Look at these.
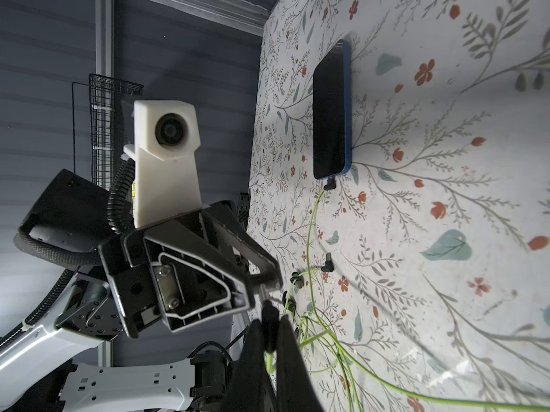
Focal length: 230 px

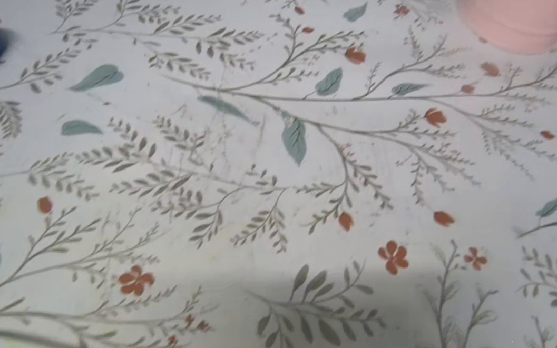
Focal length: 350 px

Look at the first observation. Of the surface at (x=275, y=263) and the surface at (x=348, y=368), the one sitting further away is the surface at (x=348, y=368).
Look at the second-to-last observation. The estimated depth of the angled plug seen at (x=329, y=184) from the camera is 282 millimetres.
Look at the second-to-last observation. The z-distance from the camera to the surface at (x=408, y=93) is 190 millimetres.
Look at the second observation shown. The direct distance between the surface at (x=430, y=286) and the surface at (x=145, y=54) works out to 217 millimetres.
